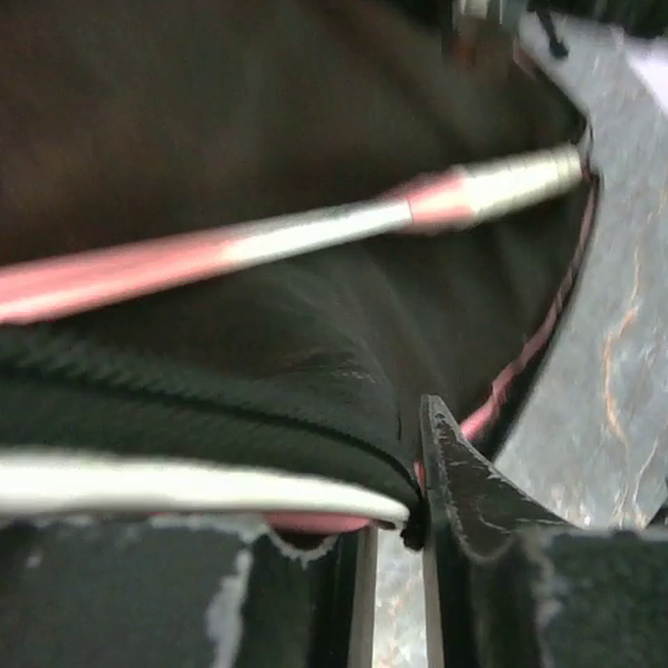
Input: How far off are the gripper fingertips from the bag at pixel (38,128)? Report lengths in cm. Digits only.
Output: 17.2
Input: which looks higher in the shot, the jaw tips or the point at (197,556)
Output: the jaw tips
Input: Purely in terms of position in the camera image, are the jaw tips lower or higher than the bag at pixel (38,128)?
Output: lower
